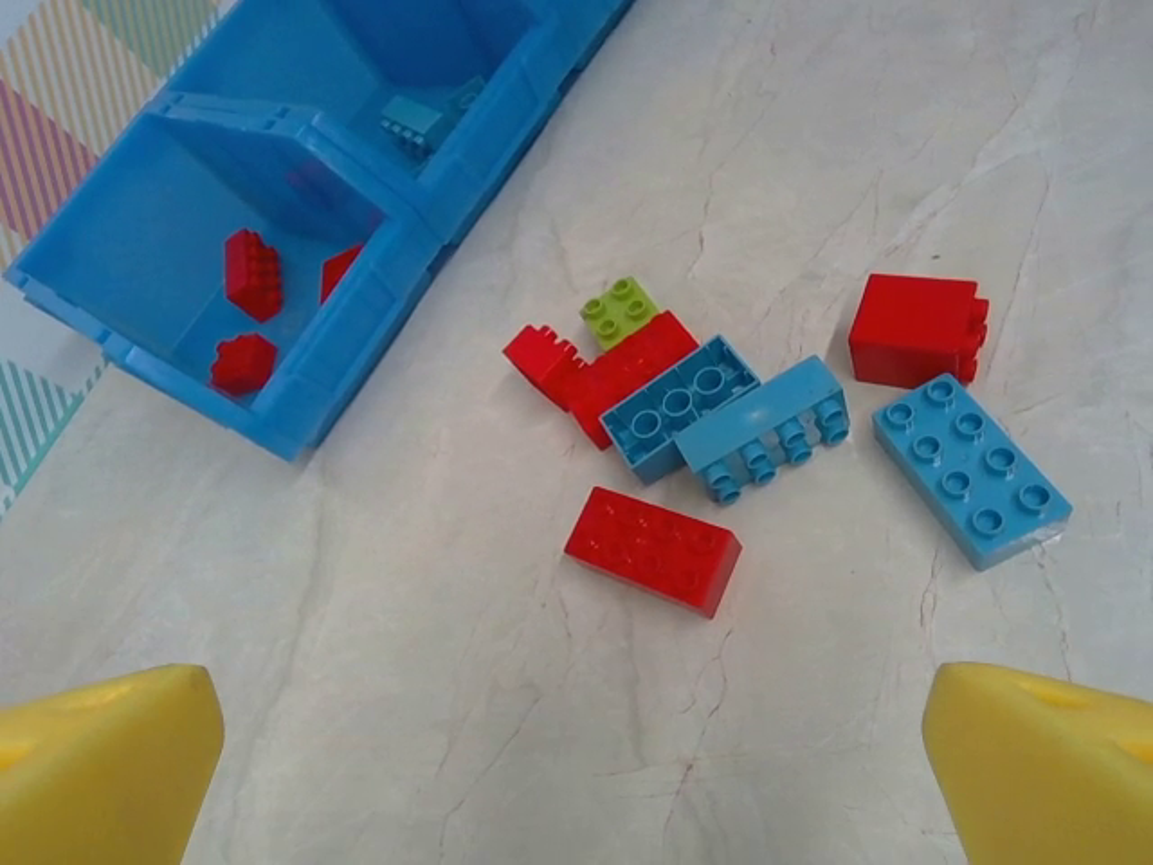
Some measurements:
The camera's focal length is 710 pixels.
Operator: From what you can see, is the lime green brick seen at (622, 310) too wide to fit between fingers opened to 7 centimeters?
Robot: No.
Operator: Relative to where the blue lego seen at (975, 478) is, is the bright blue plastic bin tray seen at (265, 139) closer to the lens or farther from it?
Robot: Farther.
Operator: Toward the blue lego seen at (975, 478), how far does the red lego seen at (671, 554) need to go in each camera direction: left/right, up/down, forward/back?
Robot: Right by 9.8 centimeters, up by 3.1 centimeters and back by 3.5 centimeters.
Operator: Going by the image alone, is the lime green brick seen at (622, 310) on the right or the left of the blue lego seen at (975, 478)?
Robot: Left.
Operator: Pretend the robot grabs the blue lego seen at (975, 478) and brings it to the bright blue plastic bin tray seen at (265, 139). Does the gripper carry it left or right in the frame?
Robot: Left.
Operator: Is a gripper opening of 1.5 centimeters too small to fit around the red lego seen at (671, 554)?
Robot: Yes.
Operator: With the gripper camera view in mind, would the blue lego seen at (975, 478) be narrower than 2 centimeters?
Robot: No.
